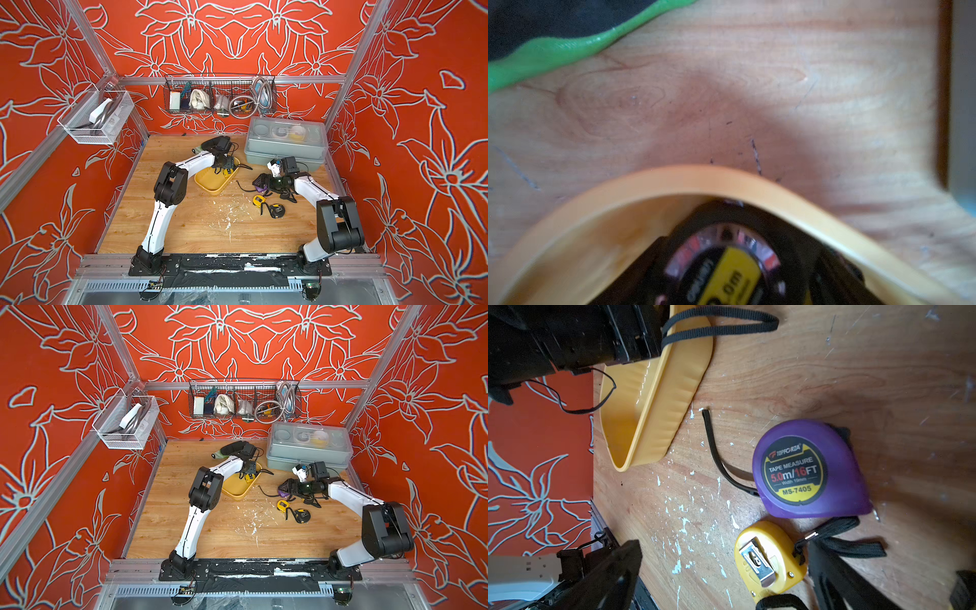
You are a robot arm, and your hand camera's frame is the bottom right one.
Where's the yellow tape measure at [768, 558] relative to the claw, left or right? right
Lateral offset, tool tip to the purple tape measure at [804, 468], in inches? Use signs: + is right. 2.0
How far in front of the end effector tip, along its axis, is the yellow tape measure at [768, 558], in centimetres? 3.1
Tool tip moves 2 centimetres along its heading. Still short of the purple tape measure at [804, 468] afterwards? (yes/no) Yes.
